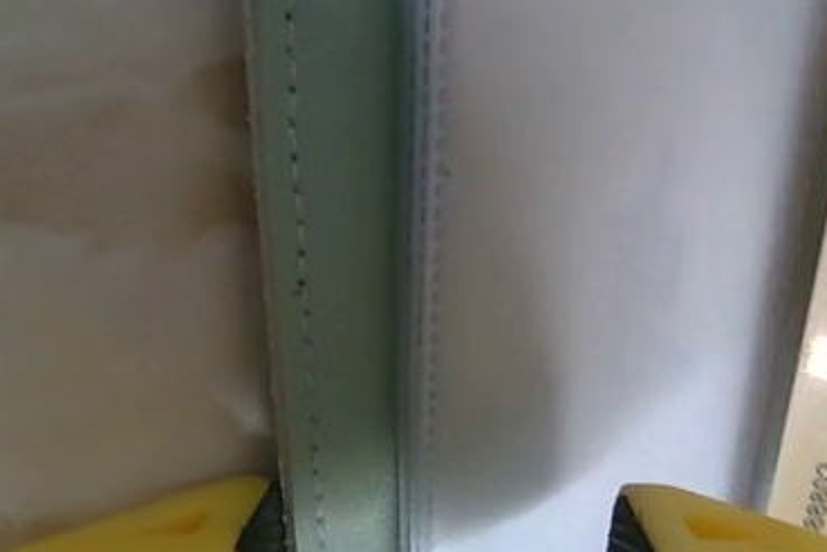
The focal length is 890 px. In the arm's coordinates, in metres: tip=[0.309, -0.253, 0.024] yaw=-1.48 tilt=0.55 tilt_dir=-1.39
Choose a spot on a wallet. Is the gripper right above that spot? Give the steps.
Wallet: pixel (554, 68)
Going straight down, the gripper lands at: (434, 504)
Offset right in the image ~ 0.012 m
Offset up in the image ~ 0.047 m
Image right, in the arm's axes = (cos(yaw), sin(yaw)) = (cos(-1.48), sin(-1.48)) = (0.091, -0.996)
Image up, in the arm's axes = (-sin(yaw), cos(yaw)) = (0.996, 0.091)
Move = offset right * image right + offset up * image up = 0.012 * (0.091, -0.996) + 0.047 * (0.996, 0.091) = (0.048, -0.008) m
New position = tip + move = (0.309, -0.253) + (0.048, -0.008) = (0.357, -0.261) m
Length of the move = sqrt(0.048**2 + (-0.008)**2) = 0.049 m
Lined up (within 0.02 m)? 0.049 >= 0.02, so no
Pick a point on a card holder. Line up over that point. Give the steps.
Card holder: pixel (628, 104)
Going straight down, the gripper lands at: (434, 504)
Offset right in the image ~ 0.022 m
Offset up in the image ~ 0.042 m
Image right, in the arm's axes = (cos(yaw), sin(yaw)) = (cos(-1.48), sin(-1.48)) = (0.091, -0.996)
Image up, in the arm's axes = (-sin(yaw), cos(yaw)) = (0.996, 0.091)
Move = offset right * image right + offset up * image up = 0.022 * (0.091, -0.996) + 0.042 * (0.996, 0.091) = (0.044, -0.018) m
New position = tip + move = (0.309, -0.253) + (0.044, -0.018) = (0.353, -0.271) m
Length of the move = sqrt(0.044**2 + (-0.018)**2) = 0.048 m
Already lined up (within 0.02 m)? 0.048 >= 0.02, so no
